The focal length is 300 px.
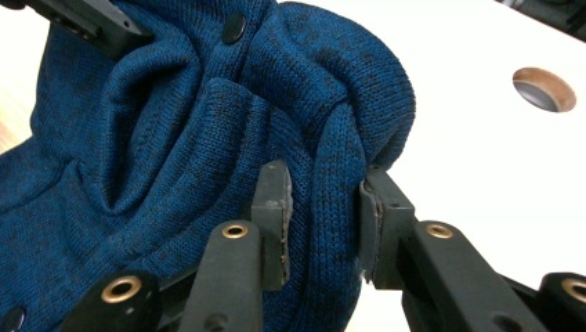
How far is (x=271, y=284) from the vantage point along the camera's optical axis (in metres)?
0.078

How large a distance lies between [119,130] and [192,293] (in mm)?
106

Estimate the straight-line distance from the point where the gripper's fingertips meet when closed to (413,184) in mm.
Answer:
110

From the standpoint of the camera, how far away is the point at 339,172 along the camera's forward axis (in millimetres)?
86

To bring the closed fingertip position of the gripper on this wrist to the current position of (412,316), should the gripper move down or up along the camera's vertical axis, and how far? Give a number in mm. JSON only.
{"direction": "down", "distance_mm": 29}

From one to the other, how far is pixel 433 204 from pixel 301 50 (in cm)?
14.3

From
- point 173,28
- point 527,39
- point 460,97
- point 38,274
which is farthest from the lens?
point 527,39

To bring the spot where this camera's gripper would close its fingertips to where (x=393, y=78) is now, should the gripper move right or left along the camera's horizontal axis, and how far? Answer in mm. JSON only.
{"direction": "right", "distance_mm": 21}

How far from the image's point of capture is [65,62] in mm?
156

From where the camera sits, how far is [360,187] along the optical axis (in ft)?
0.279

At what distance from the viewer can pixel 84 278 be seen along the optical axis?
136 millimetres

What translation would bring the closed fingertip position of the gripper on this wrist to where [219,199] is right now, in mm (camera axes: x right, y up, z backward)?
(-36, -6, -1)

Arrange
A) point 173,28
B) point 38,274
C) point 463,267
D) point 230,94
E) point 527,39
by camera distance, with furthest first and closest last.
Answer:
point 527,39
point 38,274
point 173,28
point 230,94
point 463,267

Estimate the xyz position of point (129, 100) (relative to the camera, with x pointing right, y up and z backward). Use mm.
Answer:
(-69, 28, -126)

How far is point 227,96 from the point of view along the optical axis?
10.2 cm

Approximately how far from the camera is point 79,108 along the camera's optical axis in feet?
0.527

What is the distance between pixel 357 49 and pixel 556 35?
311 mm

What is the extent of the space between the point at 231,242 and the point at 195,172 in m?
0.048

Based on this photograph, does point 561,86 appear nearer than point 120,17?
No

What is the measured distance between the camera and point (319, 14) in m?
0.104

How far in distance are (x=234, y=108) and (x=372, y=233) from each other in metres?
0.060

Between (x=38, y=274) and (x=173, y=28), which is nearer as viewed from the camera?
(x=173, y=28)

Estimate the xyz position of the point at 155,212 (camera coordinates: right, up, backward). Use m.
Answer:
(-0.053, -0.018, -0.116)

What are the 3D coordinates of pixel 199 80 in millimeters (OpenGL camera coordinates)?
(-36, 33, -116)

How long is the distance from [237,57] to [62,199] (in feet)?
0.470

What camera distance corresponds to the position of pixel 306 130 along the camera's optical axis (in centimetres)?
9.2

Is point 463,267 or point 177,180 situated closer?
point 463,267
